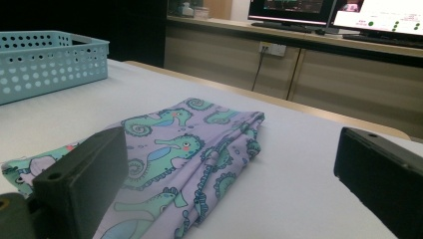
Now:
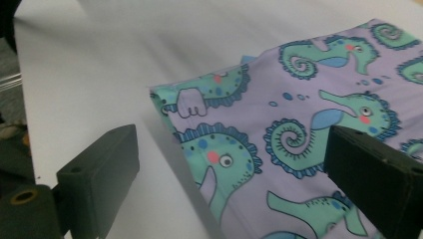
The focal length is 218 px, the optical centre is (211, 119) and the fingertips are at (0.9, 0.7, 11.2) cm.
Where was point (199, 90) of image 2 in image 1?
[52, 156]
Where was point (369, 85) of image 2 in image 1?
[186, 130]
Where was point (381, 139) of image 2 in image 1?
[194, 155]
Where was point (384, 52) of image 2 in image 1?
[196, 112]
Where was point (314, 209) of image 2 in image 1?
[152, 203]
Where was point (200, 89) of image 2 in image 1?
[53, 155]
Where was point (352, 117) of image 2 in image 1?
[177, 149]
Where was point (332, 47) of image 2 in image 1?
[163, 116]
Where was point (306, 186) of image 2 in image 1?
[146, 193]
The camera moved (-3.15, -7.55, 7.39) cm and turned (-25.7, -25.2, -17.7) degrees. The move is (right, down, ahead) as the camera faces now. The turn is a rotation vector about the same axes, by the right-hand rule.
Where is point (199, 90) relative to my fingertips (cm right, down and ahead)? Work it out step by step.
Same point in image 1: (52, 156)
Lens distortion: small
Without the rotation = (52, 156) rotated by (25.7, 25.2, 17.7) degrees = (175, 27)
Disparity in y = 27 - 90 = -63 px
Pixels from centre = 27 - 119 = -92 px
Depth = (focal length * move down - pixels from centre * move ahead) / disparity = (218 * (-7.55) - (-92) * 7.39) / (-63) = (-1645.9 - (-679.88)) / (-63) = -966.02 / (-63) = 15.3 cm
Right of the camera = (x - centre x) * depth / focal length = (199 - 211) * 15.3 / 218 = -0.8 cm
Down from the camera = (y - centre y) * depth / focal length = (90 - 119) * 15.3 / 218 = -2.0 cm
Offset = (right, down, depth) - fingertips = (-0.8, -2.0, 15.3) - (0.9, 0.7, 11.2) = (-1.7, -2.7, 4.1) cm
Between the fingers? no
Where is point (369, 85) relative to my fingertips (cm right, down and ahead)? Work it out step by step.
Same point in image 1: (186, 130)
Lens distortion: small
Without the rotation = (186, 130) rotated by (25.7, 25.2, 17.7) degrees = (302, 32)
Disparity in x = 302 - 369 = -67 px
Pixels from centre = 302 - 211 = 91 px
Depth = (focal length * move right - pixels from centre * move ahead) / disparity = (218 * (-3.15) - 91 * 7.39) / (-67) = (-686.7 - 672.49) / (-67) = -1359.19 / (-67) = 20.3 cm
Right of the camera ~ 15.0 cm
Down from the camera ~ -3.2 cm
Offset = (right, down, depth) - fingertips = (15.0, -3.2, 20.3) - (0.9, 0.7, 11.2) = (14.1, -3.9, 9.1) cm
Between the fingers? no
